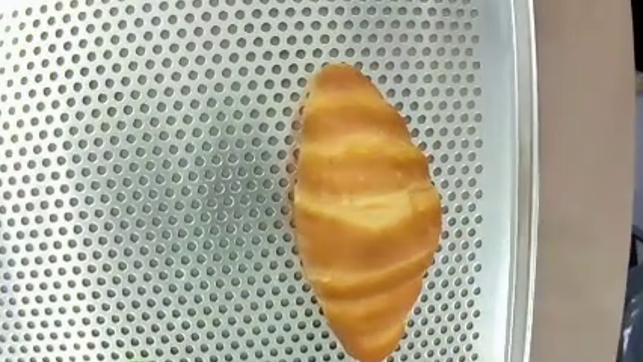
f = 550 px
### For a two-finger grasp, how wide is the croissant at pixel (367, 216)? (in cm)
6.8

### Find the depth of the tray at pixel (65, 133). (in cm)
24.7

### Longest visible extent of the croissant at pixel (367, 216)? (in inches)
5.1

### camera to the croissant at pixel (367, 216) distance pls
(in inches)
9.0

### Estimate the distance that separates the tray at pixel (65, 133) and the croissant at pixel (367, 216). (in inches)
6.0

